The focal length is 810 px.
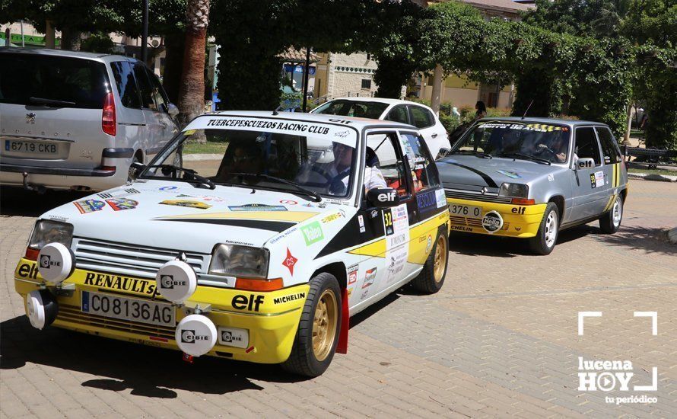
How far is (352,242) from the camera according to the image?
568cm

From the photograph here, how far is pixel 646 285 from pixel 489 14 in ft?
229

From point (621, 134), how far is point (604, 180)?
19.3 m

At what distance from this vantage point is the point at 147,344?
15.9 feet

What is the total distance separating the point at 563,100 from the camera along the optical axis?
39844mm

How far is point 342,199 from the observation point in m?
5.83

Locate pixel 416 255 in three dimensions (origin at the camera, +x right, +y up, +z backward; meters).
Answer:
(0.69, -0.41, -7.18)

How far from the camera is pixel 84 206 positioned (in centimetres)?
530

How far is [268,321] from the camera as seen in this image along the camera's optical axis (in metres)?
4.61

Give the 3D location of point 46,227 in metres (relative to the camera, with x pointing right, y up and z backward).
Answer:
(-1.85, -0.11, -5.12)

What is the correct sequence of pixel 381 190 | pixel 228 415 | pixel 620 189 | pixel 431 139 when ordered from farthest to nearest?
pixel 431 139, pixel 620 189, pixel 381 190, pixel 228 415

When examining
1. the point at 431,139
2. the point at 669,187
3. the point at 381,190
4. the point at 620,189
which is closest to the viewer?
the point at 381,190

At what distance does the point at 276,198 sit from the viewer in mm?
5668

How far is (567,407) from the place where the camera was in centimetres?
532

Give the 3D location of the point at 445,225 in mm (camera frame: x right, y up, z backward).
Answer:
(1068, -163, -8094)

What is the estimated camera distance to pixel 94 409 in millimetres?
4484

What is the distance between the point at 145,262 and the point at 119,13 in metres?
21.5

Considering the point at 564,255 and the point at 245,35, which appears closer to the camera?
the point at 564,255

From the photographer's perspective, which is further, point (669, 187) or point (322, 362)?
point (669, 187)

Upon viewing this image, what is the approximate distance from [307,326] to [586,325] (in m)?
3.63

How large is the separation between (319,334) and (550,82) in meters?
30.3

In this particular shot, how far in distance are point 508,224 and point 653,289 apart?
1899mm

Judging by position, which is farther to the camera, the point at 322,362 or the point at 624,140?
the point at 624,140
